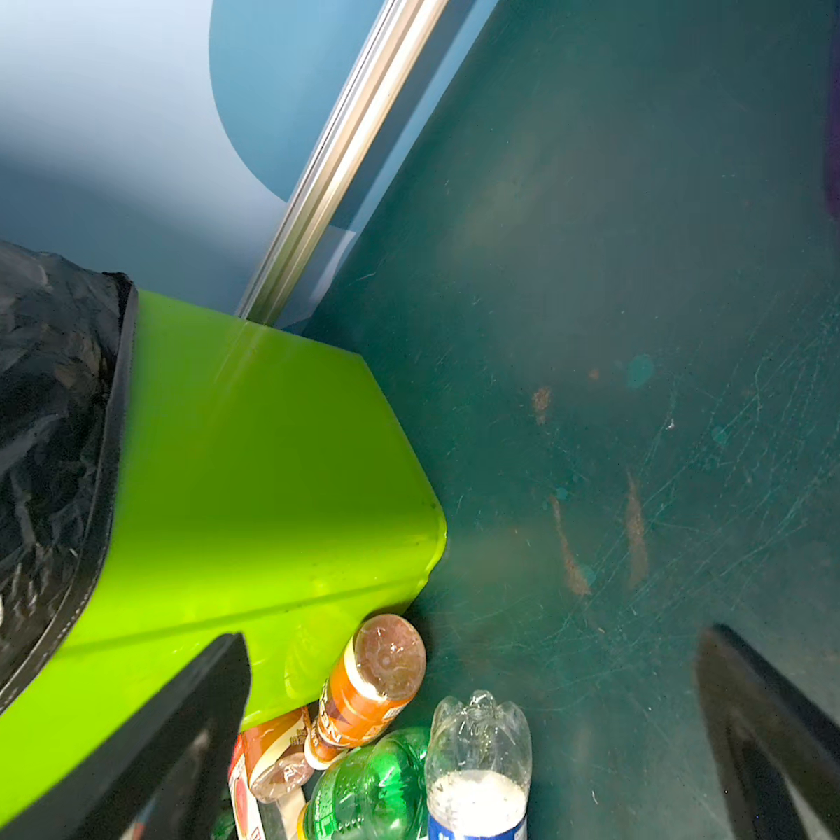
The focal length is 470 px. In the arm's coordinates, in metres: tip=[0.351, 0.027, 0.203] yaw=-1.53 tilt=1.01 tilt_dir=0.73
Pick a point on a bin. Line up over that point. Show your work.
Bin: pixel (255, 473)
Where the gripper would land: (735, 568)
Offset right in the image ≈ -0.211 m
Offset up in the image ≈ 0.048 m
Image right, in the arm's axes = (cos(yaw), sin(yaw)) = (cos(-1.53), sin(-1.53)) = (0.041, -0.999)
Image up, in the arm's axes = (-sin(yaw), cos(yaw)) = (0.999, 0.041)
Move = offset right × image right + offset up × image up = -0.211 × (0.041, -0.999) + 0.048 × (0.999, 0.041) = (0.039, 0.213) m
Goal = tip + move = (0.351, 0.027) + (0.039, 0.213) = (0.390, 0.240) m
Length of the move = √(0.039² + 0.213²) = 0.217 m
Lined up before moving (within 0.02 m)? 0.217 ≥ 0.02, so no
